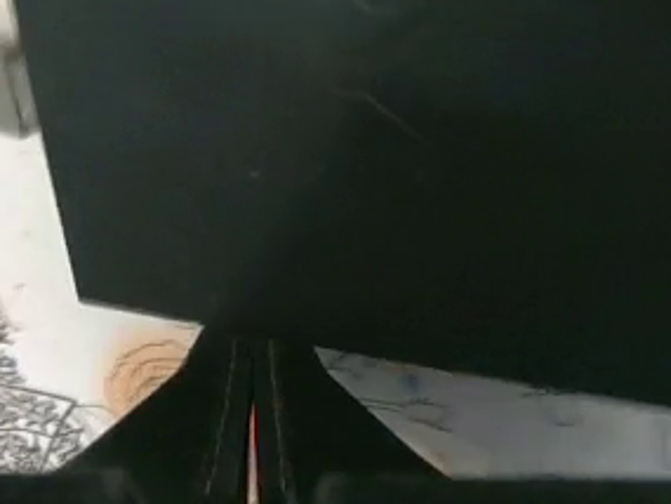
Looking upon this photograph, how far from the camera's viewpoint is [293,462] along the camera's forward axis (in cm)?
8.3

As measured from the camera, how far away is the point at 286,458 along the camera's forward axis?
84 mm

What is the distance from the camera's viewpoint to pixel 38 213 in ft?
0.542

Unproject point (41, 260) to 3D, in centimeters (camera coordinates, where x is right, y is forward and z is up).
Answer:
(-5.5, 17.1, -0.2)

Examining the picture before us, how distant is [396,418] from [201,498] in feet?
0.269

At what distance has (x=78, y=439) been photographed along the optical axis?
0.626 feet

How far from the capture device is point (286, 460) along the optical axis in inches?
3.29

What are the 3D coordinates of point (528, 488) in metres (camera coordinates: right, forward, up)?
(0.007, 0.035, -0.009)

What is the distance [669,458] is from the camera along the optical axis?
5.29 inches

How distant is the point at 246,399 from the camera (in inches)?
4.14

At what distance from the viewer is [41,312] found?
178mm

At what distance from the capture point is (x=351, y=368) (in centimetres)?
15.1

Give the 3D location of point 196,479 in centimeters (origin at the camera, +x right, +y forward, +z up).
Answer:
(-1.2, 7.8, -1.9)
